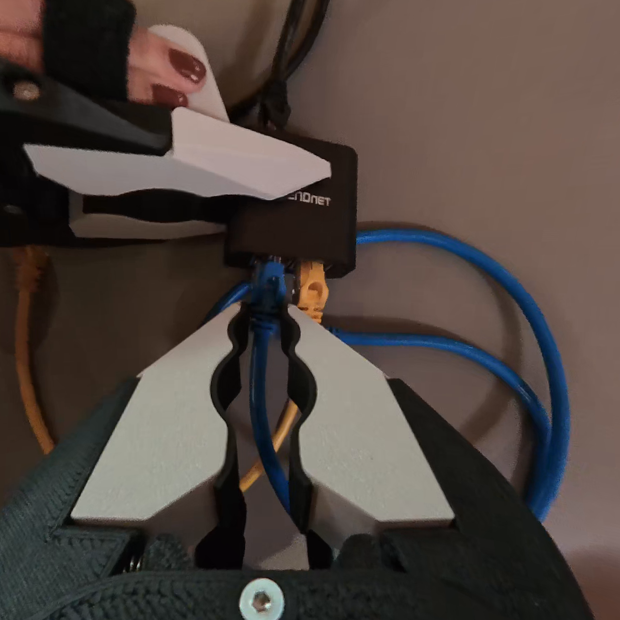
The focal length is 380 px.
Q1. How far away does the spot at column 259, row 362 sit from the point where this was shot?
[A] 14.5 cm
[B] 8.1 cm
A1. A

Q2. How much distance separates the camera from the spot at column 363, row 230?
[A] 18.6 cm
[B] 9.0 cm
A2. A

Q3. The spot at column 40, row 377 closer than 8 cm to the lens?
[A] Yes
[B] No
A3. B

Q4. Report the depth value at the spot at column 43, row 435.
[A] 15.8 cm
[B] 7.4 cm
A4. A

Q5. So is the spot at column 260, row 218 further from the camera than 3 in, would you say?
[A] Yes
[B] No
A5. A

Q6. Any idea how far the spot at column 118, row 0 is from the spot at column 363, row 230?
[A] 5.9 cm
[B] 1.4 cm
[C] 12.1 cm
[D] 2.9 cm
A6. C

